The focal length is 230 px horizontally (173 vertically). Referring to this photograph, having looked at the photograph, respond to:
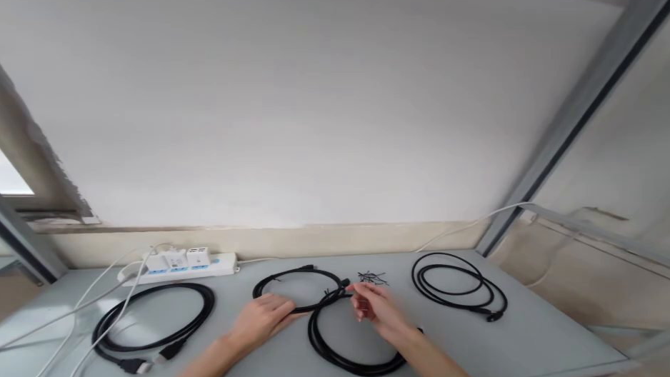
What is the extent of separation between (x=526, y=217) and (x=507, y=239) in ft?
0.367

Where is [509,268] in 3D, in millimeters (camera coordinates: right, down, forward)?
(598, 367, 757)

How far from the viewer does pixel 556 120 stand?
1.833 ft

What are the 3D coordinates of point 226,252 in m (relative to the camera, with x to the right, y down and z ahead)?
(-0.286, 0.222, 0.558)

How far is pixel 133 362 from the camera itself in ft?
0.943

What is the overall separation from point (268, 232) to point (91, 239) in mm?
408

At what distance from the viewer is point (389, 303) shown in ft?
1.134

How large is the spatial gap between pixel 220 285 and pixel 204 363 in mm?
218

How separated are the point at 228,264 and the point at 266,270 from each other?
0.303 feet

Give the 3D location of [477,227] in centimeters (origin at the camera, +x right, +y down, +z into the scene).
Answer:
(42.1, 15.7, 67.1)

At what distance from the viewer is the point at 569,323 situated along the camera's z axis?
1.432 ft

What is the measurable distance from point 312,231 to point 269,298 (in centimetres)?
26.0

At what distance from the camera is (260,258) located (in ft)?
1.930

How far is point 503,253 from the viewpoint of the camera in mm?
762

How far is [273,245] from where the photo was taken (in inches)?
22.90

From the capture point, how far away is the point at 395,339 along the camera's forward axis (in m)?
0.310

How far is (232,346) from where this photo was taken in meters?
0.291
